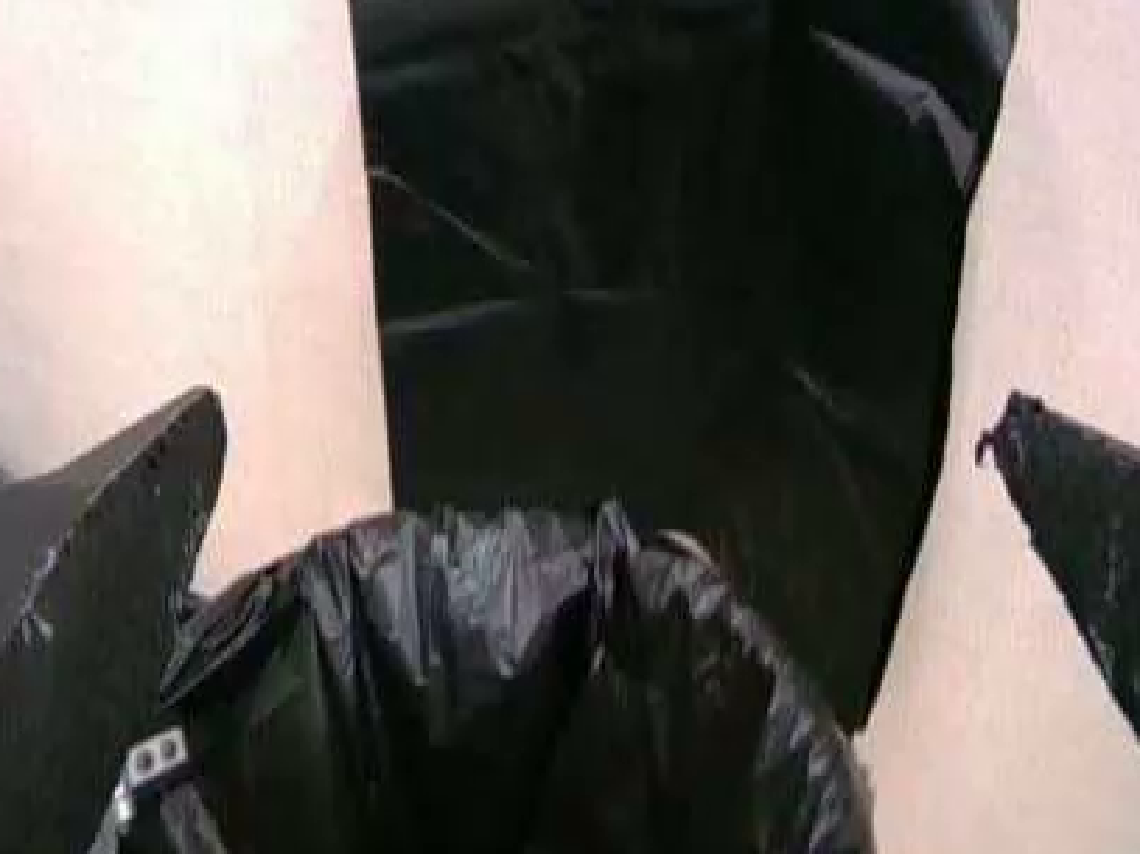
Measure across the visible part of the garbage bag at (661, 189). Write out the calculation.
Real size: about 25.2 cm
Edge pixels: (366, 139), (959, 241)
Apparent size = sqrt((959 - 366)^2 + (241 - 139)^2) = 602 px
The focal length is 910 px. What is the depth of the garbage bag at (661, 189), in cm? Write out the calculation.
Distance = focal length * real size / apparent size = 910 * 25.2 / 602 = 38.1 cm
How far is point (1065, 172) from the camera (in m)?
0.379
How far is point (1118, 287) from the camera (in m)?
0.384
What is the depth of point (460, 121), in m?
0.429
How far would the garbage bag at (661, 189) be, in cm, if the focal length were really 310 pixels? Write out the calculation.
Distance = focal length * real size / apparent size = 310 * 25.2 / 602 = 13.0 cm
